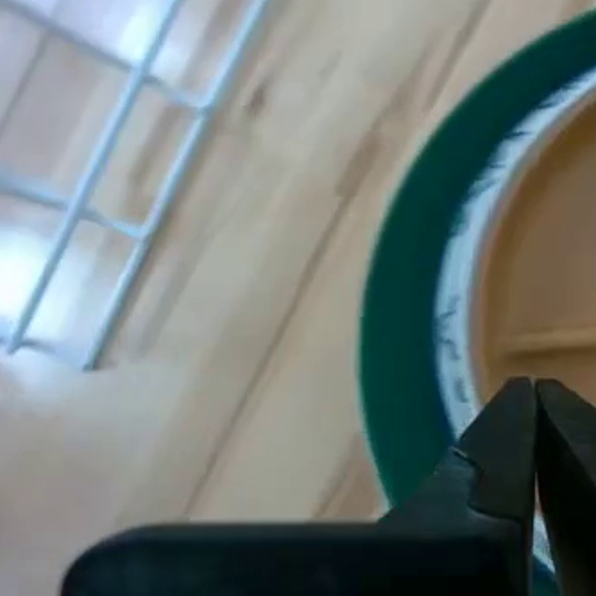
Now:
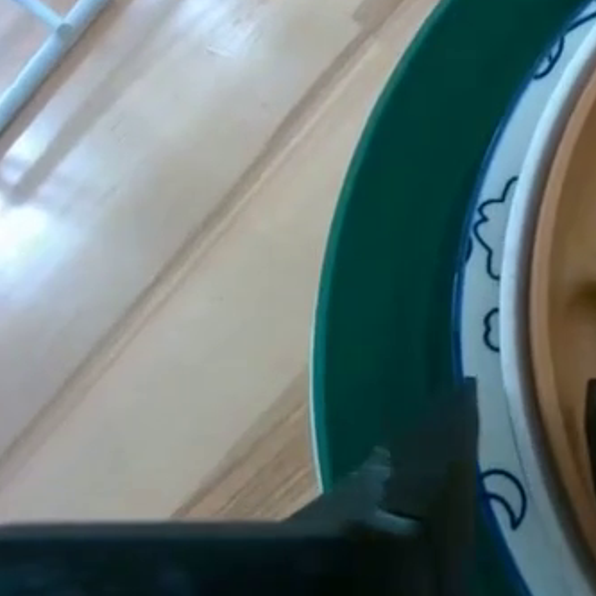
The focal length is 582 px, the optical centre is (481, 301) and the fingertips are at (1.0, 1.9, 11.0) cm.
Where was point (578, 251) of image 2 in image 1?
[500, 335]
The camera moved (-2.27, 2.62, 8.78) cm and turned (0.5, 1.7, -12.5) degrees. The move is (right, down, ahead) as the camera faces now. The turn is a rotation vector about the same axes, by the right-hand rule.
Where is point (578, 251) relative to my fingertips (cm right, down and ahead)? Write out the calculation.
In image 1: (500, 335)
Lens distortion: small
With the camera's turn undone = (500, 335) rotated by (-0.5, -1.7, 12.5) degrees = (475, 341)
Disparity in x = 475 - 578 = -103 px
Pixels from centre = 475 - 481 = -6 px
Depth = (focal length * move right - pixels from centre * move ahead) / disparity = (582 * (-2.27) - (-6) * 8.78) / (-103) = (-1321.14 - (-52.68)) / (-103) = -1268.46 / (-103) = 12.3 cm
Right of the camera = (x - centre x) * depth / focal length = (578 - 481) * 12.3 / 582 = 2.1 cm
Down from the camera = (y - centre y) * depth / focal length = (251 - 301) * 12.3 / 582 = -1.1 cm
From the fingertips = (right, down, depth) - fingertips = (2.1, -1.1, 12.3) - (1.0, 1.9, 11.0) = (1.1, -3.0, 1.3) cm
Between the fingers? no
